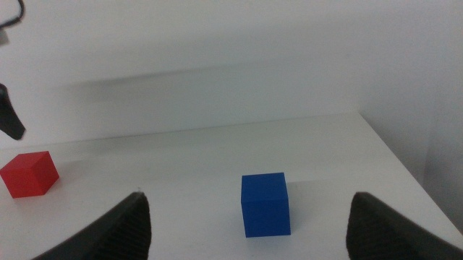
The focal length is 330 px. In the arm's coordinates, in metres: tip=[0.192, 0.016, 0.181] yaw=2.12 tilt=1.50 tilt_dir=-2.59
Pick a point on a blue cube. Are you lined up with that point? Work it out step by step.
Blue cube: pixel (265, 204)
Going straight down, the gripper lands: below the image
Error right in the image ≈ 0.017 m
Error up in the image ≈ 0.182 m
Image right, in the arm's axes = (cos(yaw), sin(yaw)) = (cos(2.12), sin(2.12)) = (-0.522, 0.853)
Image up, in the arm's axes = (-sin(yaw), cos(yaw)) = (-0.853, -0.522)
Move = error right * image right + error up * image up = 0.017 * (-0.522, 0.853) + 0.182 * (-0.853, -0.522) = (-0.164, -0.081) m
New position = tip + move = (0.192, 0.016) + (-0.164, -0.081) = (0.028, -0.065) m
Distance to move = sqrt((-0.164)^2 + (-0.081)^2) = 0.183 m
Lined up (within 0.02 m)? 0.183 >= 0.02, so no
